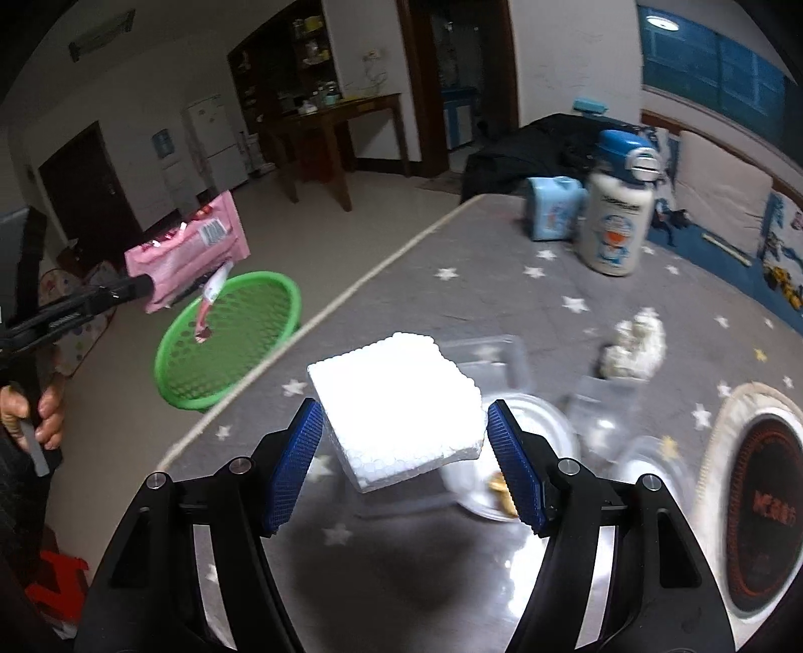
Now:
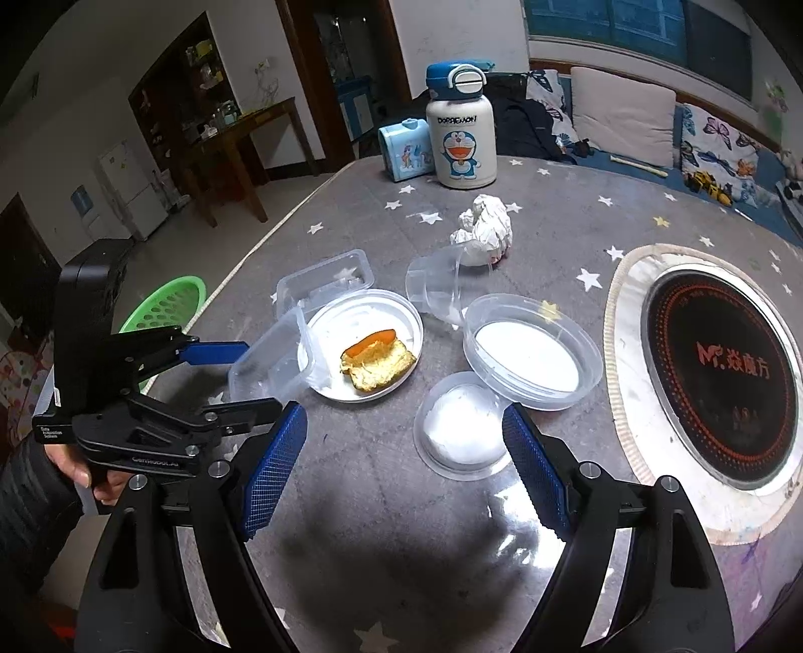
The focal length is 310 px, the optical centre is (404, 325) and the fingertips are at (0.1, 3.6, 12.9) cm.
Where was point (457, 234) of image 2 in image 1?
[616, 353]
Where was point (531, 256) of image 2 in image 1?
[661, 380]
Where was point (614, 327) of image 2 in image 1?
[708, 470]
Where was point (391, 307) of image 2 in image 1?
[545, 419]
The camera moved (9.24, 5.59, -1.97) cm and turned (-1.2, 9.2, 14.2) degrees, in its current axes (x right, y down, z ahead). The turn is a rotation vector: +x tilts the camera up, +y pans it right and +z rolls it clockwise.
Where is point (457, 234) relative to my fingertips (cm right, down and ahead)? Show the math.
Same point in image 1: (616, 353)
Lens distortion: too large to triangulate
Estimated depth ≈ 25.3 cm
Right of the camera ≈ 4.5 cm
Down from the camera ≈ -7.7 cm
Offset = (right, down, depth) - fingertips = (4.5, -7.7, 25.3) - (0.1, 3.6, 12.9) = (4.4, -11.3, 12.4) cm
Between the fingers? no
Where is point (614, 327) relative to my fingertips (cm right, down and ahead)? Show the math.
Same point in image 1: (708, 470)
Lens distortion: too large to triangulate
Estimated depth ≈ 20.8 cm
Right of the camera ≈ 16.8 cm
Down from the camera ≈ 0.2 cm
Offset = (right, down, depth) - fingertips = (16.8, 0.2, 20.8) - (0.1, 3.6, 12.9) = (16.7, -3.4, 7.9) cm
Between the fingers? no
